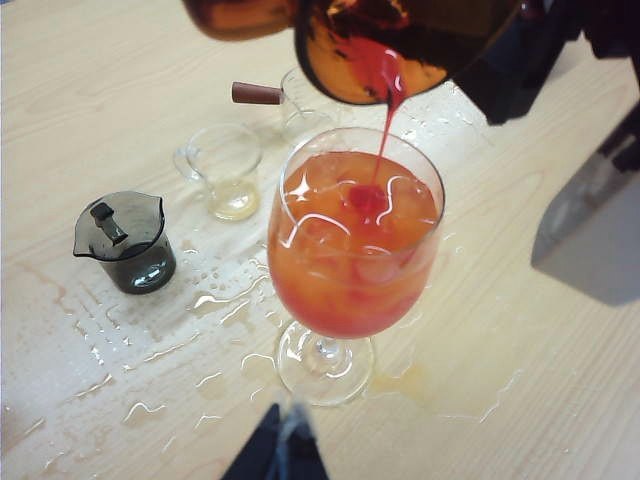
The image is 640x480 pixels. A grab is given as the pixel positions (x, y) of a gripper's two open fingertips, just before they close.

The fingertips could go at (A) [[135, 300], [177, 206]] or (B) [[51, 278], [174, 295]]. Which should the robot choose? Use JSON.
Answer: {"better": "A", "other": "slips"}

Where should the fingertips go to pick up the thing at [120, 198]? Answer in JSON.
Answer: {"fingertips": [[70, 274], [187, 222]]}

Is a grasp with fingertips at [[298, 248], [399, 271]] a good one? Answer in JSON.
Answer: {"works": false, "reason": "too_narrow"}

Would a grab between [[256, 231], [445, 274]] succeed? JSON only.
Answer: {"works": true}

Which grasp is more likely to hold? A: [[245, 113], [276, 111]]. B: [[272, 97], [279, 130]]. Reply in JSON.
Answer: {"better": "B", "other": "too_narrow"}

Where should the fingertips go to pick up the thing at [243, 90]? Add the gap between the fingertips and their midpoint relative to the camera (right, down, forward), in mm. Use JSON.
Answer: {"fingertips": [[222, 114], [298, 109]], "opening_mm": 75, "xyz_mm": [-67, -129, 453]}

